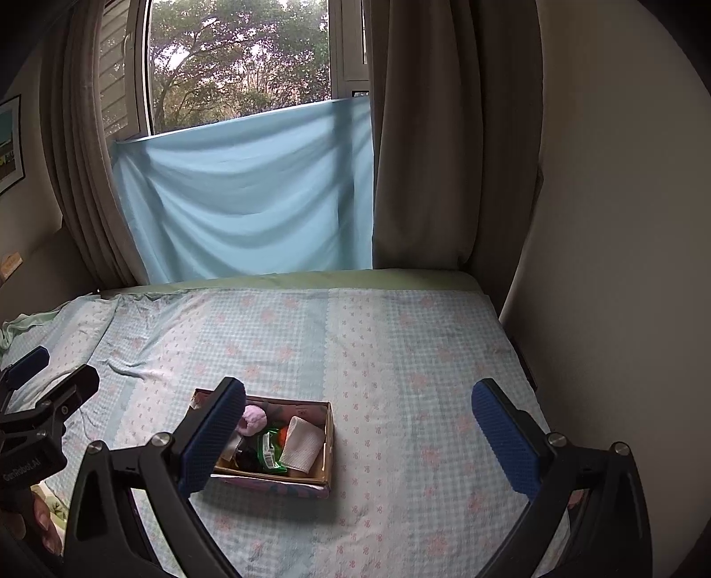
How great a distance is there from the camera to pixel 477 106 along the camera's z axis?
1.967 ft

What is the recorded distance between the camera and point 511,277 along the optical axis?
93.3 cm

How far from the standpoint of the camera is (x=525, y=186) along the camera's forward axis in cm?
71.6

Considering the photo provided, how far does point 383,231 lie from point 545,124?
705 millimetres

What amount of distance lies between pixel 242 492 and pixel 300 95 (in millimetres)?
1226

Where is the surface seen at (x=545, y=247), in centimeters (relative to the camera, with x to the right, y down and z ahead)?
(61.9, -18.7, 72.4)

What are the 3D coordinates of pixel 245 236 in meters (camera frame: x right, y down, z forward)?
(-0.495, -0.309, 1.133)

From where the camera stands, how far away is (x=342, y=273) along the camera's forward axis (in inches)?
39.31

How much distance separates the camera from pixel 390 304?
852mm

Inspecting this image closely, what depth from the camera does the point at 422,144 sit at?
2.310ft

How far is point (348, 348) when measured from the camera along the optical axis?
734mm

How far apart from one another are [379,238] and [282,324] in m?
0.459

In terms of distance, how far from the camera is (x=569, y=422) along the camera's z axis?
0.569 m

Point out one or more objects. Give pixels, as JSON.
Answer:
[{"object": "wall", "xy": [622, 267]}]

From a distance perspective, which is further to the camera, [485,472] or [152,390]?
[152,390]

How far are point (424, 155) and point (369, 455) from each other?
0.820 metres

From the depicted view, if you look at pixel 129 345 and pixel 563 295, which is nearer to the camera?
pixel 563 295

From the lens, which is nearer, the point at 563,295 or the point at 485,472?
the point at 485,472
